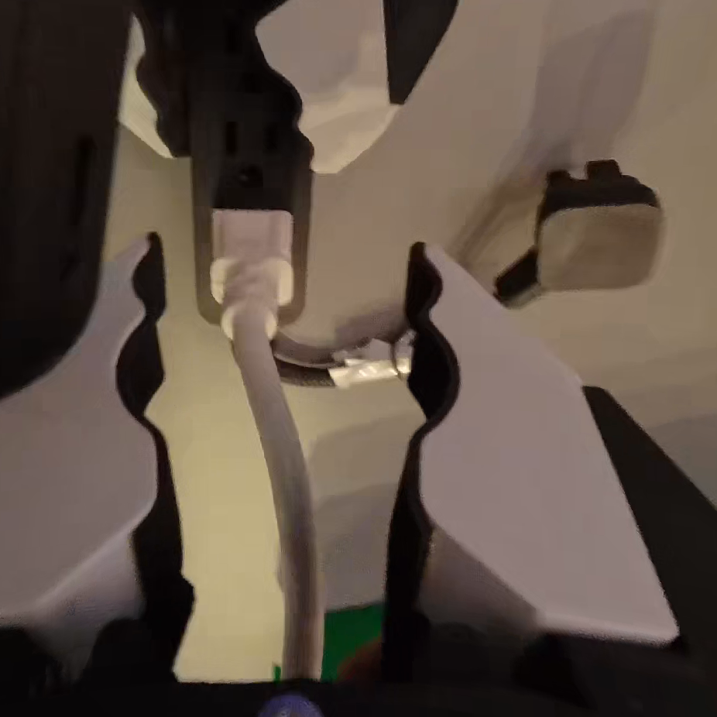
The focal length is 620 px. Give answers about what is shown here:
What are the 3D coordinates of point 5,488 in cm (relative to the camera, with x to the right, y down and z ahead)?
(-4.3, 1.5, 7.1)

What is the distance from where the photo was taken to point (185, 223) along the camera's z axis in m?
0.218

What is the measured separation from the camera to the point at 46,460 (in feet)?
0.247

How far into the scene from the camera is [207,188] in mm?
186

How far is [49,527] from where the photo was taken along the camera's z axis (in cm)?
6.8

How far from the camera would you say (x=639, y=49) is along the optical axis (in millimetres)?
203

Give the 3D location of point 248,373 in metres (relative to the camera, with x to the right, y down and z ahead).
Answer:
(-0.027, 0.003, 0.142)

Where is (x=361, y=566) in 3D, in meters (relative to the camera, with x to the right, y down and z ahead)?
(-0.003, 0.109, 0.348)

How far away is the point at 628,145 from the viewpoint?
22.3cm

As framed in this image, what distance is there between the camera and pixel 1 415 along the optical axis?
80mm

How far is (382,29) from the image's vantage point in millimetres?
117

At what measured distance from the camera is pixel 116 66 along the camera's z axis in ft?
0.157
